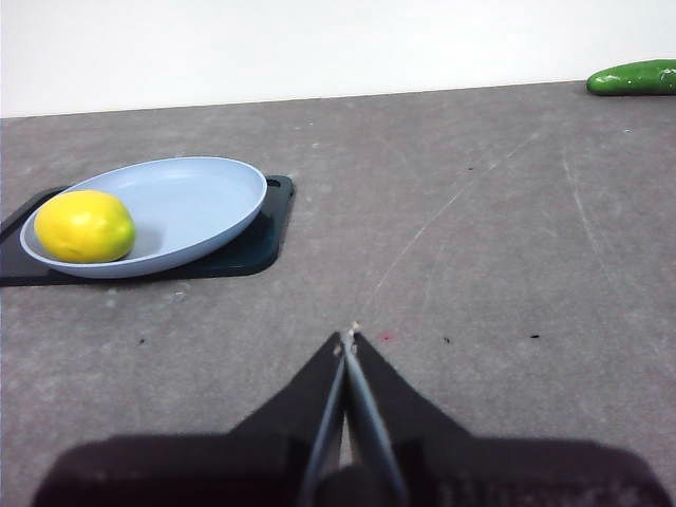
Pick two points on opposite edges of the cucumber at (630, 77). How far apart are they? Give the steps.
True span ≈ 4.1 cm
Edge pixels: (630, 63), (630, 95)
Span in the image = 95 − 63 = 32 px
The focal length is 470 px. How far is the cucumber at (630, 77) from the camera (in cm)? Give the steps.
Depth = focal length × true span ÷ span in the image = 470 × 4.1 ÷ 32 = 60.2 cm
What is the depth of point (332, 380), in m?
0.099
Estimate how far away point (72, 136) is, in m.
0.664
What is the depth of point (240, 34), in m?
0.685
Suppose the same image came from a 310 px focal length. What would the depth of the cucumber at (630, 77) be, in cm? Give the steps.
Depth = focal length × true span ÷ span in the image = 310 × 4.1 ÷ 32 = 39.7 cm
